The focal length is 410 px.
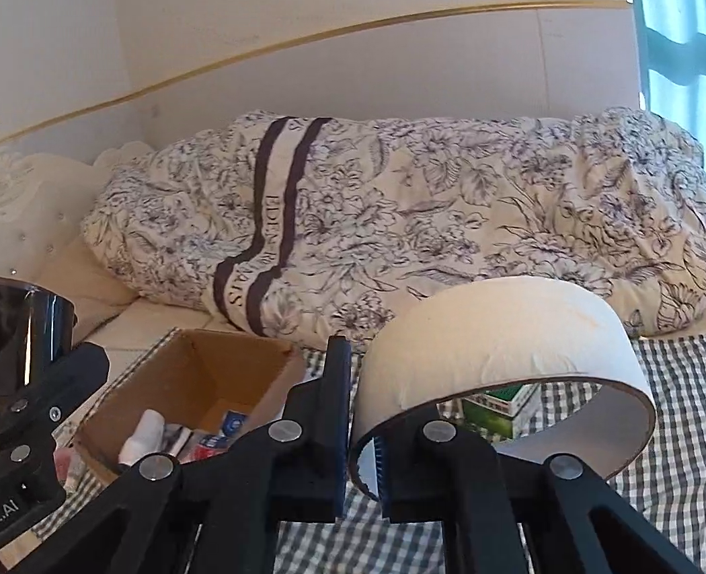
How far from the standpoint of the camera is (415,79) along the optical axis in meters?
1.21

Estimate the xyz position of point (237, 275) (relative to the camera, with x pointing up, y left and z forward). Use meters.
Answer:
(0.020, 0.231, 0.810)

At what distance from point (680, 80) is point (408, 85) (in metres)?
0.98

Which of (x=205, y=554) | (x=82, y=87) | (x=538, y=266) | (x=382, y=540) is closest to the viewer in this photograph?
(x=205, y=554)

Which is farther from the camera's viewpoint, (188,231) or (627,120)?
(188,231)

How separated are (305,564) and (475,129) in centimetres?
88.8

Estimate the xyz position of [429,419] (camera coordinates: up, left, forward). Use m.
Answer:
(-0.030, -0.017, 0.090)

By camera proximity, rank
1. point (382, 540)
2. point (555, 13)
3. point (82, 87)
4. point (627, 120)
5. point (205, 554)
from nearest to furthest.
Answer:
point (205, 554) → point (382, 540) → point (627, 120) → point (555, 13) → point (82, 87)

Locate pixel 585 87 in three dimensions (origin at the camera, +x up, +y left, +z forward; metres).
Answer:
(0.603, -0.732, 1.034)

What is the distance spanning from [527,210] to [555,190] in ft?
0.23

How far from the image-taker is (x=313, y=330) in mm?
720

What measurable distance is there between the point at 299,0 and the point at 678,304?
4.654 ft

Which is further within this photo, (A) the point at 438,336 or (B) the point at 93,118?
(B) the point at 93,118

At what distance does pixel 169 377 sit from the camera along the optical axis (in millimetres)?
580

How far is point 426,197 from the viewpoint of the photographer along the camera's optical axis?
2.832 ft

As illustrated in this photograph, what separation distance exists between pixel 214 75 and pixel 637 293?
5.182 ft

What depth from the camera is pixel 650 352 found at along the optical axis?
0.50m

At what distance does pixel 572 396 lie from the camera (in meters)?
0.51

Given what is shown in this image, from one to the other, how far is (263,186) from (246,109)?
673mm

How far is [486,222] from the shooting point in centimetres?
76.9

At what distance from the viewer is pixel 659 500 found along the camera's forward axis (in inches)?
12.93

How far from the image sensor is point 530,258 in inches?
26.07

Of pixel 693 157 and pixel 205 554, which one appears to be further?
pixel 693 157
